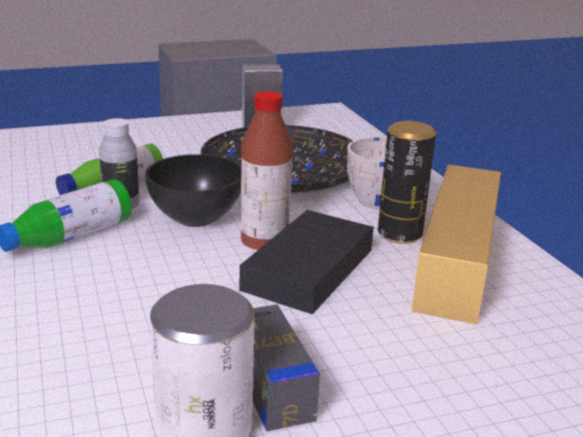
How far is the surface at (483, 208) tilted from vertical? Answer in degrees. 90°.
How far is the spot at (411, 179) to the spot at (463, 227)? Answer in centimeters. 9.2 cm.
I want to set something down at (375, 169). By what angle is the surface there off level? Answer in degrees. 88°.
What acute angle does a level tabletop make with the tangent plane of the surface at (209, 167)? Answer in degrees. 79°.
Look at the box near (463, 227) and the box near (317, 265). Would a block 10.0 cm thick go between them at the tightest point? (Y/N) N.
